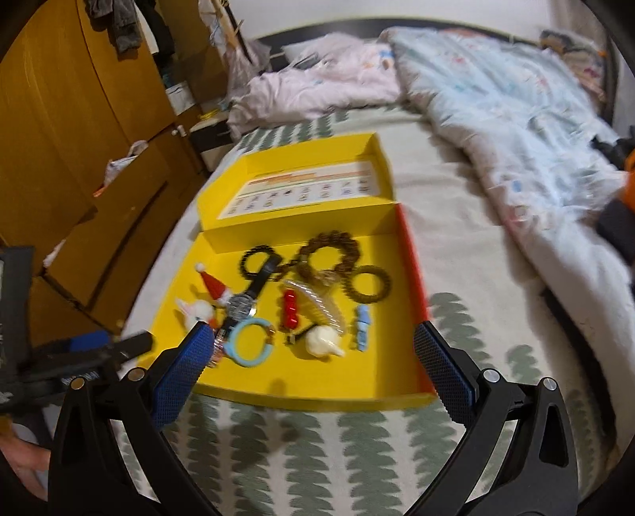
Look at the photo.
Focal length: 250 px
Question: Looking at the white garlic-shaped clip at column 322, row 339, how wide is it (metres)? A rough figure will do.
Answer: approx. 0.03 m

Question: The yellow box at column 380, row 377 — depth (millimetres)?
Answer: approx. 215 mm

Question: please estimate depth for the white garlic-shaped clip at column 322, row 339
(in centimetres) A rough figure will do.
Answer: approx. 23 cm

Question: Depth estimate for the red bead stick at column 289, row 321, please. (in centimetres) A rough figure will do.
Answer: approx. 27 cm

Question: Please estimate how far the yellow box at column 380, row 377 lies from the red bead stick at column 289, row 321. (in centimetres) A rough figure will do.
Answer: approx. 12 cm

